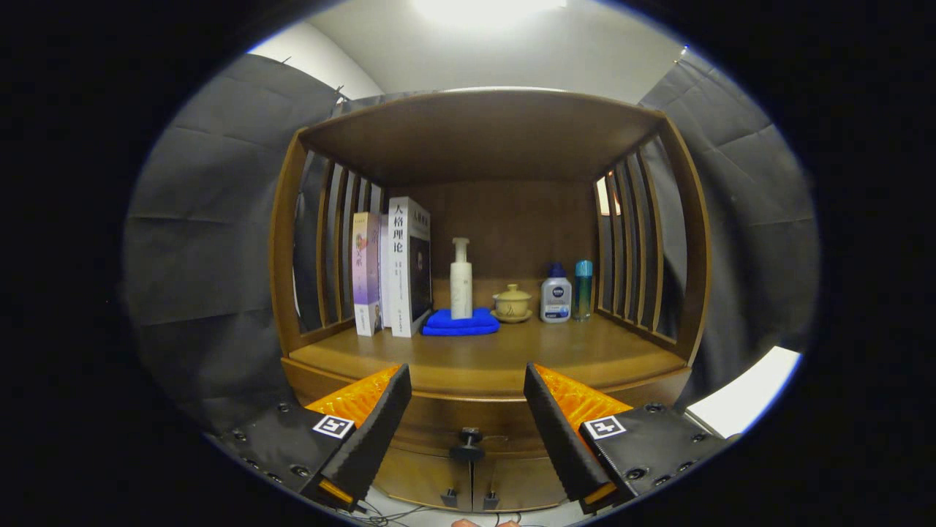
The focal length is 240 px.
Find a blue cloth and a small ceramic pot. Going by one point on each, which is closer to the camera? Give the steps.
Blue cloth: at (482, 324), depth ≈ 40.0 cm
Small ceramic pot: at (512, 301), depth ≈ 45.0 cm
Depths: 40.0 < 45.0
Closer: blue cloth
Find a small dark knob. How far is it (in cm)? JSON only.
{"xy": [469, 434], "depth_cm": 19.4}
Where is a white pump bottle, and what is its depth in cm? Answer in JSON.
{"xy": [459, 275], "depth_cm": 45.1}
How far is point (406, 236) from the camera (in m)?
0.365
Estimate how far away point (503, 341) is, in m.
0.364
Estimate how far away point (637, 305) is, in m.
0.346
